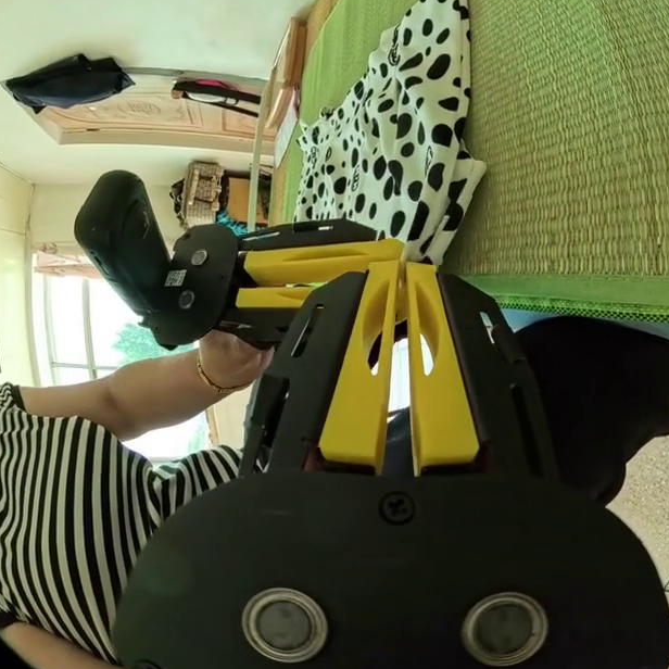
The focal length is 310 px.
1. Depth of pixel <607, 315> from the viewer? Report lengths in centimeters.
~11.4 cm
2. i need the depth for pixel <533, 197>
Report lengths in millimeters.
~150 mm
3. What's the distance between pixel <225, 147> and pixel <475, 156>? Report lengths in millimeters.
~2664 mm
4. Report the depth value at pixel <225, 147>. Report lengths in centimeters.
~220.3 cm
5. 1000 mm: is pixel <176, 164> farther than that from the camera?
yes
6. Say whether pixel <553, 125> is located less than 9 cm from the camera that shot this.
no
